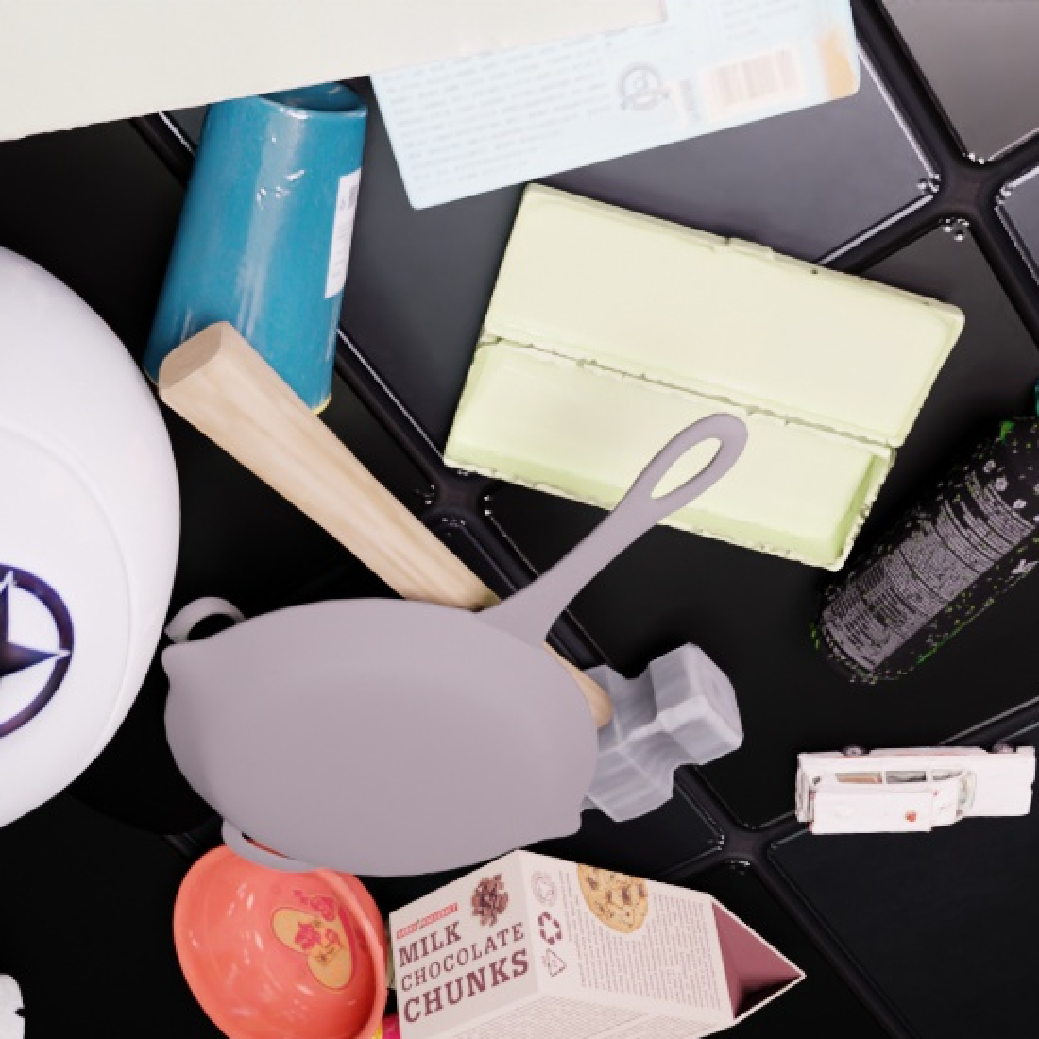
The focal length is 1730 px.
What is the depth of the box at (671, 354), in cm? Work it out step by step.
Opposite edges: (483, 315), (910, 433)
True span across the line of sight ~ 18.6 cm
Span in the image = sqrt((910 - 483)**2 + (433 - 315)**2) = 443 px
Distance from the camera = focal length * true span / span in the image = 1730 * 18.6 / 443 = 72.6 cm
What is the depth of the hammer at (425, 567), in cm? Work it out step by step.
Opposite edges: (215, 320), (689, 762)
True span across the line of sight ~ 27.6 cm
Span in the image = sqrt((689 - 215)**2 + (762 - 320)**2) = 648 px
Distance from the camera = focal length * true span / span in the image = 1730 * 27.6 / 648 = 73.7 cm
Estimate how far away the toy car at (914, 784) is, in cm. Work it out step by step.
Opposite edges: (794, 793), (1032, 786)
True span across the line of sight ~ 11.6 cm
Span in the image = sqrt((1032 - 794)**2 + (793 - 786)**2) = 238 px
Distance from the camera = focal length * true span / span in the image = 1730 * 11.6 / 238 = 84.3 cm
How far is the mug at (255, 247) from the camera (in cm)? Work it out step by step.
Opposite edges: (340, 83), (282, 377)
True span across the line of sight ~ 11.8 cm
Span in the image = sqrt((340 - 282)**2 + (377 - 83)**2) = 300 px
Distance from the camera = focal length * true span / span in the image = 1730 * 11.8 / 300 = 68.0 cm
